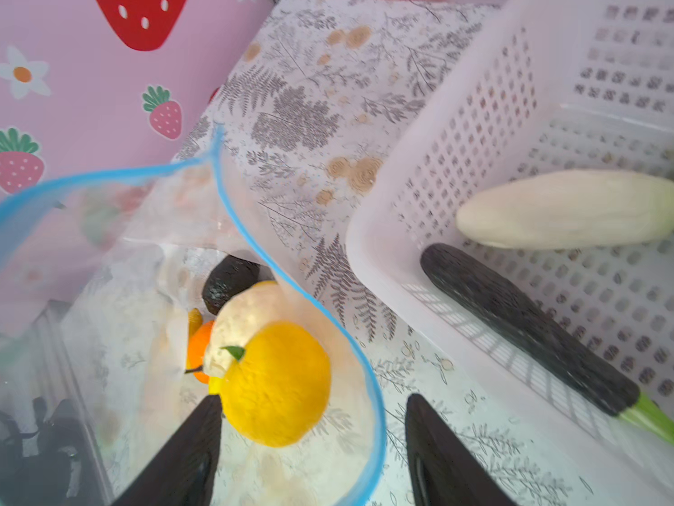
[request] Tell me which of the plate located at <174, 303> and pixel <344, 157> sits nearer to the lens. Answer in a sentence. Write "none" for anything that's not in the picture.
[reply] none
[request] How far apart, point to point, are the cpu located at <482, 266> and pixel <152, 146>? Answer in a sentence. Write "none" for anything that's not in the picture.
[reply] none
